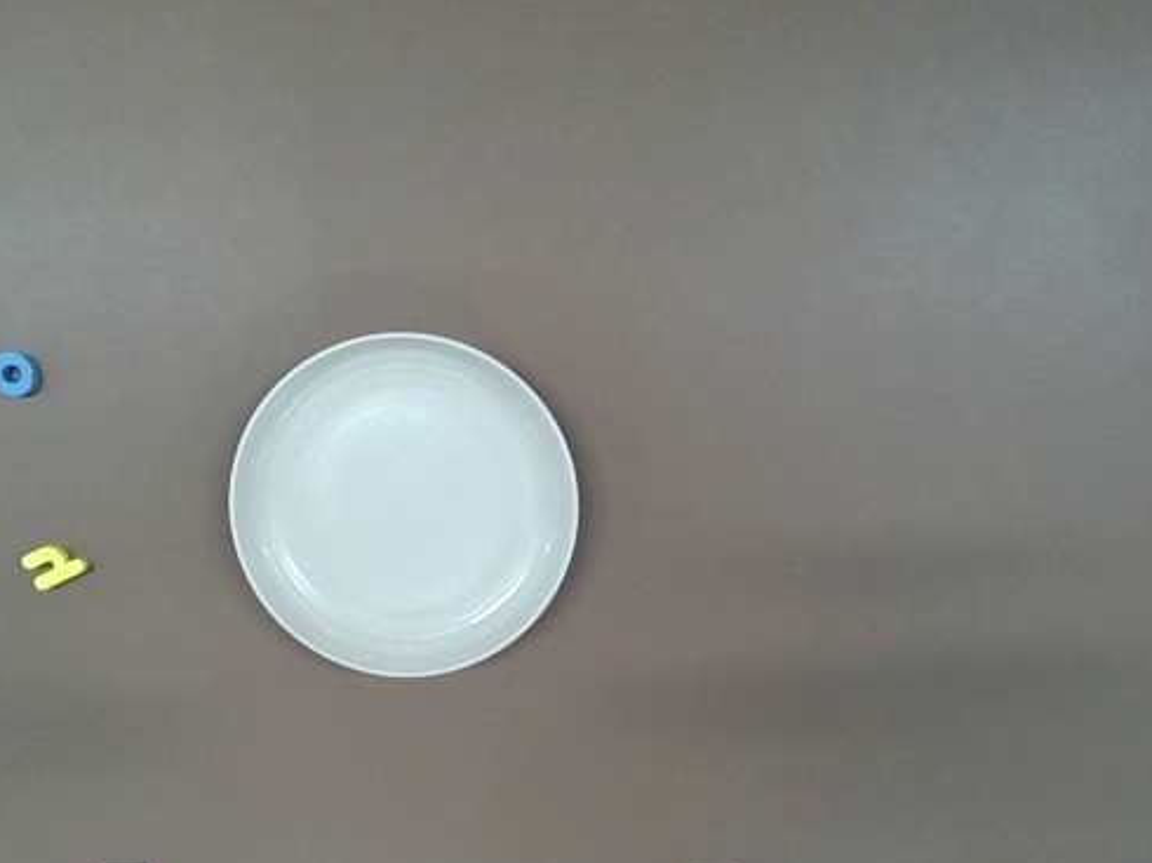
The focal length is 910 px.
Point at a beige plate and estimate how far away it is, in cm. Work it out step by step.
Position in the image: (407, 502)
Edges: (229, 504), (579, 504)
Size in pixels = 579 - 229 = 350 px
True size ≈ 19.9 cm
Distance from the camera = focal length · true size / size in pixels = 910 · 19.9 / 350 = 51.7 cm
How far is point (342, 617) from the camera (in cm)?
54.9
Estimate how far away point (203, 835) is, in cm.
59.1
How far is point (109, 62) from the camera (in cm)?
49.2
